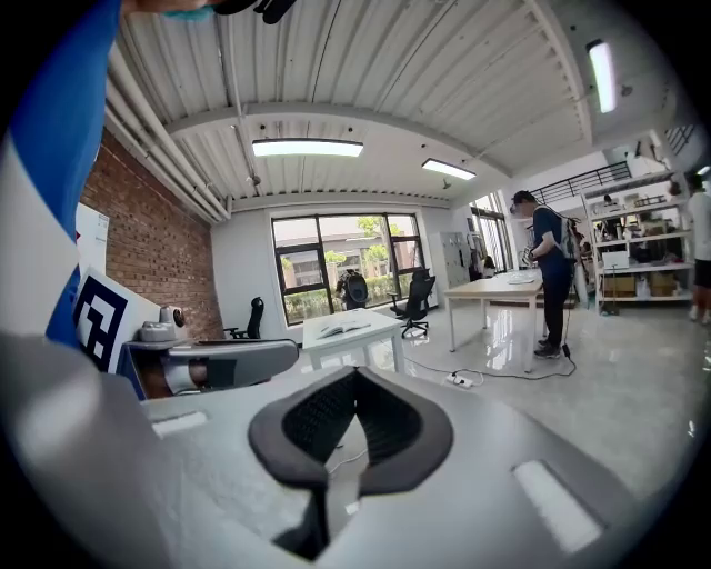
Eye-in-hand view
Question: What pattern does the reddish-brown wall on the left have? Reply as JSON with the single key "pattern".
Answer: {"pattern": "brick"}

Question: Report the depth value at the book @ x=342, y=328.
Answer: Maybe 3.2 ft.

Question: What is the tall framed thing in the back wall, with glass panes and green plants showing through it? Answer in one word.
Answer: Window

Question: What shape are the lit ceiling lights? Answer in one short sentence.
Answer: They are long, narrow rectangles.

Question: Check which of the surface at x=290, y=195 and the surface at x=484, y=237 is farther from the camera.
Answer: The surface at x=484, y=237 is the more distant one.

